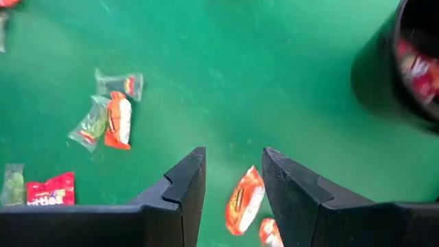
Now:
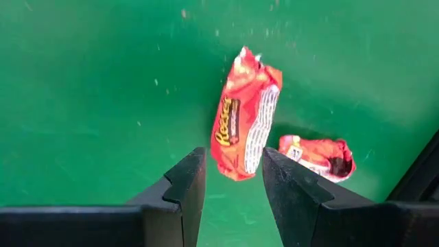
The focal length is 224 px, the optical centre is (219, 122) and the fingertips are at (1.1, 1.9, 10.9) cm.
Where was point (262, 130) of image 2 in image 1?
[253, 209]
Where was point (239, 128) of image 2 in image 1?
[241, 203]
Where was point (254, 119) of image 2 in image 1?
[249, 201]
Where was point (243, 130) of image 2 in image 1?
[243, 205]
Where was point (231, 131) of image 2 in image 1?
[237, 203]
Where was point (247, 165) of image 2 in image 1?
[241, 226]
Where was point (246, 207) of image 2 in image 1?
out of view
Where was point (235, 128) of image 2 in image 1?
[239, 203]
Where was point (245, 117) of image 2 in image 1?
[245, 199]
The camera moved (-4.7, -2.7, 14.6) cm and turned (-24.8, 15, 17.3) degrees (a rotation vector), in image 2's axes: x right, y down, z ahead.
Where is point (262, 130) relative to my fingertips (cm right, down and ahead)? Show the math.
Same point in image 1: (253, 209)
Lens distortion: small
With the camera's turn undone = (253, 209) rotated by (24.8, -15, -17.3) degrees = (202, 104)
Disparity in x = 202 - 262 = -60 px
Pixels from centre = 202 - 219 = -17 px
Depth = (focal length * move right - pixels from centre * move ahead) / disparity = (224 * (-4.7) - (-17) * 14.6) / (-60) = (-1052.8 - (-248.2)) / (-60) = -804.6 / (-60) = 13.4 cm
Right of the camera = (x - centre x) * depth / focal length = (262 - 219) * 13.4 / 224 = 2.6 cm
Down from the camera = (y - centre y) * depth / focal length = (130 - 122) * 13.4 / 224 = 0.5 cm
Offset = (right, down, depth) - fingertips = (2.6, 0.5, 13.4) - (1.1, 1.9, 10.9) = (1.5, -1.4, 2.5) cm
Is that point where the fingertips would close? no
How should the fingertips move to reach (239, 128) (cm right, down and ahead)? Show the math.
Same point in image 1: (241, 203)
Lens distortion: small
With the camera's turn undone = (241, 203) rotated by (24.8, -15, -17.3) degrees = (190, 103)
Disparity in x = 190 - 239 = -49 px
Pixels from centre = 190 - 219 = -29 px
Depth = (focal length * move right - pixels from centre * move ahead) / disparity = (224 * (-4.7) - (-29) * 14.6) / (-49) = (-1052.8 - (-423.4)) / (-49) = -629.4 / (-49) = 12.8 cm
Right of the camera = (x - centre x) * depth / focal length = (239 - 219) * 12.8 / 224 = 1.1 cm
Down from the camera = (y - centre y) * depth / focal length = (128 - 122) * 12.8 / 224 = 0.3 cm
Offset = (right, down, depth) - fingertips = (1.1, 0.3, 12.8) - (1.1, 1.9, 10.9) = (0.0, -1.6, 1.9) cm
Is that point where the fingertips would close? no
